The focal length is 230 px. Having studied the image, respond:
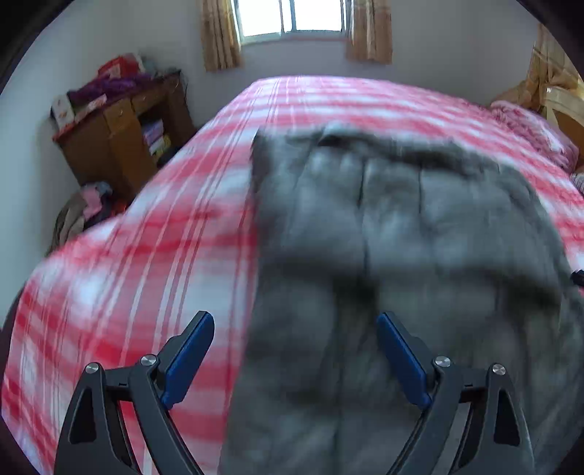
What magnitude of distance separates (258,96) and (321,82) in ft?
1.296

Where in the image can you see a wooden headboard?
(562, 106)

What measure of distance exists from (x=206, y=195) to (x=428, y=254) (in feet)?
0.895

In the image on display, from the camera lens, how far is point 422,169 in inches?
10.02

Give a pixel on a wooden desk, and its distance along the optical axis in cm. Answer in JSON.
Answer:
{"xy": [120, 139], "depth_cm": 91.4}

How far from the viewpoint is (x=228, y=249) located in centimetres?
22.0

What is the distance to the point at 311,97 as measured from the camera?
1.986ft

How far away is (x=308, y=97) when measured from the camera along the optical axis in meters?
0.607

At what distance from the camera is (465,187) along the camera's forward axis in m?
0.227

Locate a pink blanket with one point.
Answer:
[529, 132]

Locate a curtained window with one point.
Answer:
(292, 18)

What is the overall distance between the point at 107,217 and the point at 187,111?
1.261 meters

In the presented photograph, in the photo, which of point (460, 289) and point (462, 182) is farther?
point (462, 182)

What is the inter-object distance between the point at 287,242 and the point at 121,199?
1550mm

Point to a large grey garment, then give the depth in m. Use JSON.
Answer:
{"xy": [401, 255], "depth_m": 0.166}

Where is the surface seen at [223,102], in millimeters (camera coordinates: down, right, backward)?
(-1378, -648, -1667)

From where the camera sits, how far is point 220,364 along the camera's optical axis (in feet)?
0.492

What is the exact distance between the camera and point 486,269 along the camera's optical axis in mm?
155

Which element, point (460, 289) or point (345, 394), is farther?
point (460, 289)

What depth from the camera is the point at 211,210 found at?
261 mm

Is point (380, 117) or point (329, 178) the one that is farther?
point (380, 117)

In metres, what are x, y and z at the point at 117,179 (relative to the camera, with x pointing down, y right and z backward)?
(-0.453, -1.109, -1.038)
